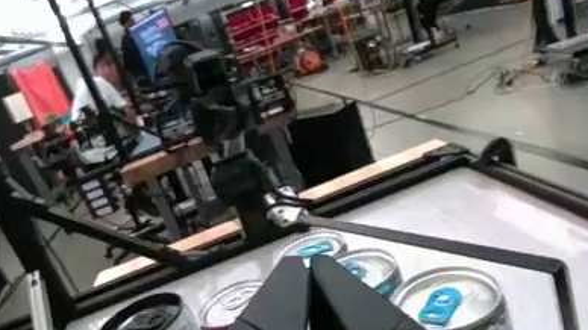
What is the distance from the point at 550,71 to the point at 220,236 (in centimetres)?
419.5

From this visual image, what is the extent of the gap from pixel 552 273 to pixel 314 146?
2871mm

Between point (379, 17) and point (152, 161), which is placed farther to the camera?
point (379, 17)

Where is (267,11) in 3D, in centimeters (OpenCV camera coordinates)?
(-28.4, -156.8, 522.1)

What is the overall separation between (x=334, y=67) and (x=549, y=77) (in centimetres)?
234.4

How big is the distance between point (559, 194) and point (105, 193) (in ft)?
7.12

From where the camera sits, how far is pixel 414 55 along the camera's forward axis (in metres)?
5.76

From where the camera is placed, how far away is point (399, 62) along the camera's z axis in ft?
18.88

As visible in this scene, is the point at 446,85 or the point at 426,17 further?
the point at 426,17

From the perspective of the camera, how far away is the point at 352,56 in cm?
581.3

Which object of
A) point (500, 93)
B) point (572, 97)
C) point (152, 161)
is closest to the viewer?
point (152, 161)

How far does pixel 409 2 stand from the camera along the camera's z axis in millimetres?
5557

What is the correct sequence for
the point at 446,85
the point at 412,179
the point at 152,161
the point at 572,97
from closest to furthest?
the point at 412,179 → the point at 152,161 → the point at 572,97 → the point at 446,85

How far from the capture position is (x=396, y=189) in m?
0.85

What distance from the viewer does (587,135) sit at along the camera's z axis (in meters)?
2.94

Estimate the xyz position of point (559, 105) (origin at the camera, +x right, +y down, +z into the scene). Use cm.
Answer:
(179.7, -40.0, 354.4)

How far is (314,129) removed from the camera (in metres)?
3.09

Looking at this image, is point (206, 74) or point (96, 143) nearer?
point (206, 74)

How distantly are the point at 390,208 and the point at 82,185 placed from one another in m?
2.00

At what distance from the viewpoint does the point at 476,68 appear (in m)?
5.23

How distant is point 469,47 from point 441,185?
5.44 metres

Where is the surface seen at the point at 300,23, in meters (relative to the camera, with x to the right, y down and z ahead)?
(0.058, -1.480, 5.371)

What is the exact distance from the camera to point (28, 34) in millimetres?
4787
